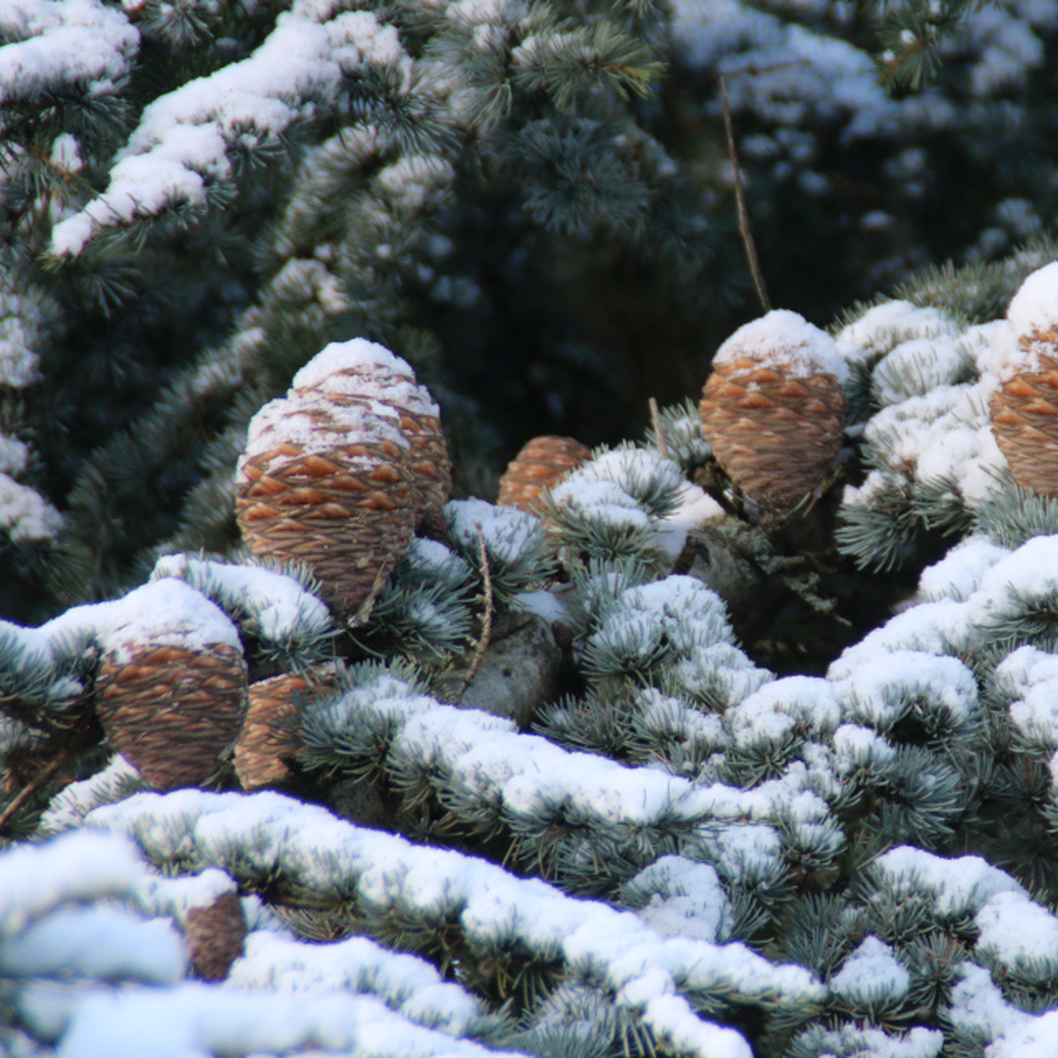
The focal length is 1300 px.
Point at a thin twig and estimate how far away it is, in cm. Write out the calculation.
Location: (743, 200)
Opposite edges: (718, 76), (762, 311)
Span in the image = sqrt((762 - 718)^2 + (311 - 76)^2) = 239 px
Real span ≈ 9.9 cm
Depth = focal length * real span / span in the image = 1300 * 9.9 / 239 = 53.8 cm
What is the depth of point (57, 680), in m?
0.353
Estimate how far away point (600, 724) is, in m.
0.423
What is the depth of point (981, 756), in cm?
41.1
